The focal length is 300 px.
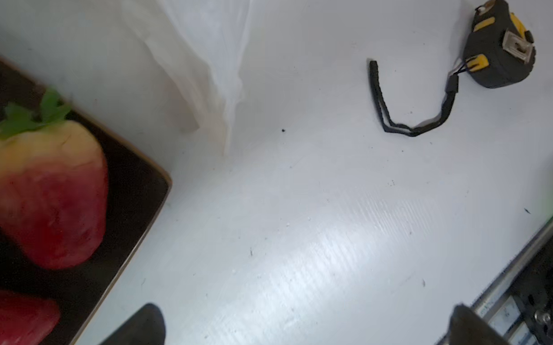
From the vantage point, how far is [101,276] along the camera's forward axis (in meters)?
0.19

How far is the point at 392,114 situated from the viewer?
255mm

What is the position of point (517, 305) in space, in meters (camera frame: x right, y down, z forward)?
(0.239, 0.122, 0.281)

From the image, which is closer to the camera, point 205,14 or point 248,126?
point 205,14

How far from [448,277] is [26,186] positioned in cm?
30.7

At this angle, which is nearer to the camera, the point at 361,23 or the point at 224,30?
the point at 224,30

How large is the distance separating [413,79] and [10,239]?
303 mm

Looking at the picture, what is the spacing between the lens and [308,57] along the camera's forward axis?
23.8 cm

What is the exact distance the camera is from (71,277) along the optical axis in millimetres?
189

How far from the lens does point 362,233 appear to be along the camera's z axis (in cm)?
24.9

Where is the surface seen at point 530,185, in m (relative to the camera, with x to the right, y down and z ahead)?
(0.268, 0.013, 0.292)

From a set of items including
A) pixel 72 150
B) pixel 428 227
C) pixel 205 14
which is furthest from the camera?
pixel 428 227

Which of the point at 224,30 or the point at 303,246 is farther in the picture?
the point at 303,246

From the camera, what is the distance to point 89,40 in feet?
0.67

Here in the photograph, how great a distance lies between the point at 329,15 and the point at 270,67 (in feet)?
0.23

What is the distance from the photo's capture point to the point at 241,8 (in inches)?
4.38

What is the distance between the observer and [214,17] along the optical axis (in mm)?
107

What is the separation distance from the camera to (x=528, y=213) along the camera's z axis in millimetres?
290

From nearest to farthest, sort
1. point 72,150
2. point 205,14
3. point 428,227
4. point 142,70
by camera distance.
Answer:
point 205,14, point 72,150, point 142,70, point 428,227

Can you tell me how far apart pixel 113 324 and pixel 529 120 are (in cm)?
40.7

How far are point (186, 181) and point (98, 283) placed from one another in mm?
73

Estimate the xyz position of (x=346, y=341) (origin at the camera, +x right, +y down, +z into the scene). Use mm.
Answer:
(57, 126, 245)

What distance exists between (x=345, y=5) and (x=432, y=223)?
0.646ft
